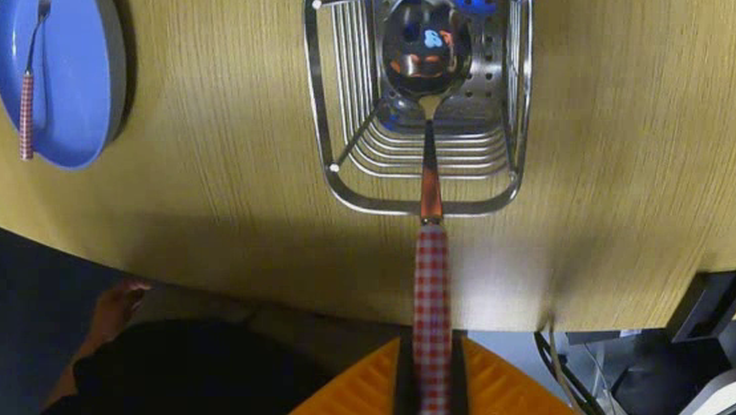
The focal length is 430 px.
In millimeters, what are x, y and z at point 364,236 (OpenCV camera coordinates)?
(-3, 23, 309)

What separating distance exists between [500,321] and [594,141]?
18.6cm

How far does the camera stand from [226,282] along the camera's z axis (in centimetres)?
39.0

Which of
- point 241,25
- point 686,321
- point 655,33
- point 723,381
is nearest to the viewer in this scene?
point 655,33

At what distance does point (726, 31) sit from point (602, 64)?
8.2 cm

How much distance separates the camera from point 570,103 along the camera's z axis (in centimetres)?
21.4

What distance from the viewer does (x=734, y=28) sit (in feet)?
0.52

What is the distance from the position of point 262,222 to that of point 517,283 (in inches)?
7.78

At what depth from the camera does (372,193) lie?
0.931 ft

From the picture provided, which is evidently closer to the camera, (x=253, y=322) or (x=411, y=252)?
(x=411, y=252)

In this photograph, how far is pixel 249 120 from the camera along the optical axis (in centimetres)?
27.5

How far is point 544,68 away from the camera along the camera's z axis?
0.21 m

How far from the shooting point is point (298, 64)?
0.794 feet

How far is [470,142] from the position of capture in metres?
0.22

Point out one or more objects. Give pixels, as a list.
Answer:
- fork (33,60)
- wire cutlery holder (490,85)

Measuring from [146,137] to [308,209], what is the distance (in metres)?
0.15

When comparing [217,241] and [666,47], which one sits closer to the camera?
[666,47]

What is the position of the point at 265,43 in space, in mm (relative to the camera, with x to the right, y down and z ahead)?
(-65, -110, 239)
